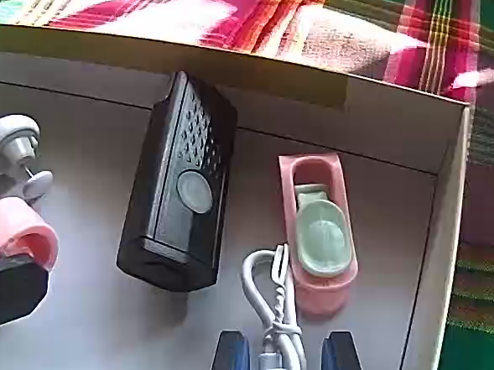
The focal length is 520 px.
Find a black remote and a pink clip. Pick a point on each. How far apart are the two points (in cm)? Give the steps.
Black remote: at (178, 199), depth ≈ 14.0 cm
Pink clip: at (322, 298), depth ≈ 14.0 cm
Offset in the image plane ≈ 4.8 cm
Depth offset = 14.0 − 14.0 = 0.0 cm
Distance = √(offset in the image plane² + depth offset²) = √(4.8² + 0.0²) = 4.8 cm
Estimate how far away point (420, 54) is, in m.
0.208
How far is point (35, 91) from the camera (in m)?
0.198
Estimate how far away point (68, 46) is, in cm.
17.4
